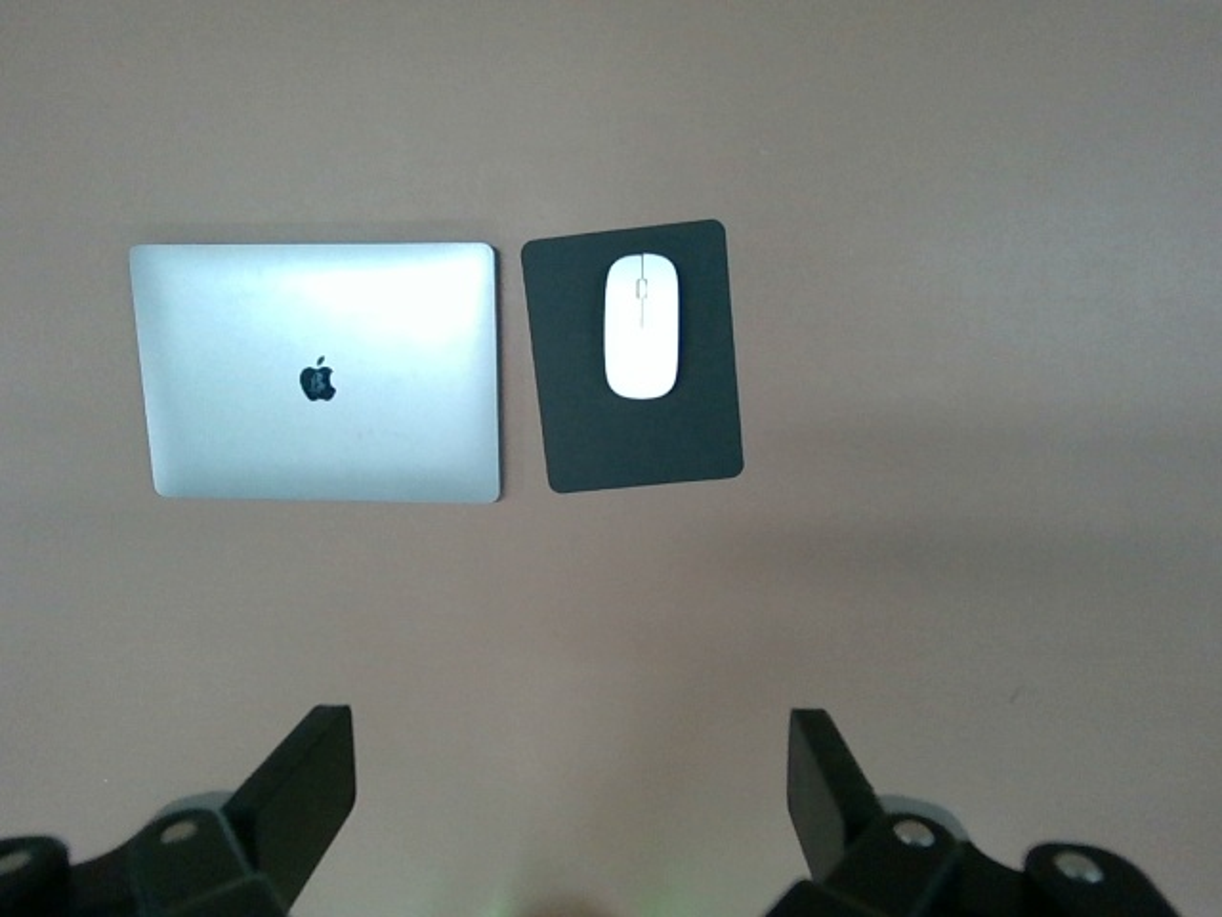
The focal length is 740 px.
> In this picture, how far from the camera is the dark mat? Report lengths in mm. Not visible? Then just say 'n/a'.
620
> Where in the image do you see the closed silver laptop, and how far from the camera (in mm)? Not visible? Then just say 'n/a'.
(314, 371), 612 mm
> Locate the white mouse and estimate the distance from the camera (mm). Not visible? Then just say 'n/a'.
(642, 329), 583 mm
